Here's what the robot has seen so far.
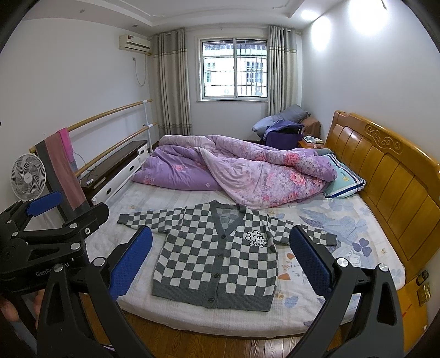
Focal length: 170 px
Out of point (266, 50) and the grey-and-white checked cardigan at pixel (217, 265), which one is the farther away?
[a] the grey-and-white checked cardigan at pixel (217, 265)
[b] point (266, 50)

b

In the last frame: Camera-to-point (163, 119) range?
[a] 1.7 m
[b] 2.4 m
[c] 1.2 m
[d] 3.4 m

d

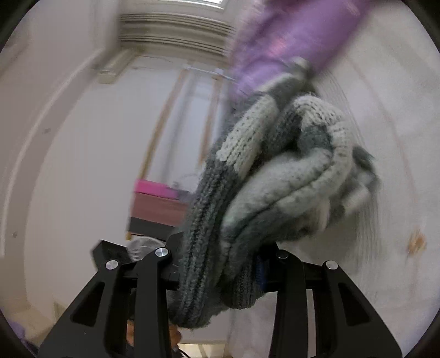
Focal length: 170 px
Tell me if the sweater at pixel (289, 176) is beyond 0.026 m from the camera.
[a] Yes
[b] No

a

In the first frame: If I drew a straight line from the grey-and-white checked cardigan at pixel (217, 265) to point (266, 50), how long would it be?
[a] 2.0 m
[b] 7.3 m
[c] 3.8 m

c

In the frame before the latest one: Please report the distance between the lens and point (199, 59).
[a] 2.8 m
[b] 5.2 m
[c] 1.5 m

a

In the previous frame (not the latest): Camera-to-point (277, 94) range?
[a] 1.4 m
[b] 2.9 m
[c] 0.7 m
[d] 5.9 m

b

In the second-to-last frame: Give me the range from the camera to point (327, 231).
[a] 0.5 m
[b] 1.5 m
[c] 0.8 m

c

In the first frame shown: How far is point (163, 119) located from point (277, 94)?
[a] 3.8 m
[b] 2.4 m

b

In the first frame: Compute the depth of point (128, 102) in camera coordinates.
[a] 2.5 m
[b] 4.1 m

a

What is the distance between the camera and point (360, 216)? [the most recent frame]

0.2 m

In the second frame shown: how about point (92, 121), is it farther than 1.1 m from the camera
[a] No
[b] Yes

b

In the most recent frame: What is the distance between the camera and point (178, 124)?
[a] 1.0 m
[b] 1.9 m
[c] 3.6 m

b

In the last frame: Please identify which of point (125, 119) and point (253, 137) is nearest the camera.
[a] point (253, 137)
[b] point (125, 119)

a

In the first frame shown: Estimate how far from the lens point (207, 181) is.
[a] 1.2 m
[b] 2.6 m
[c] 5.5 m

a

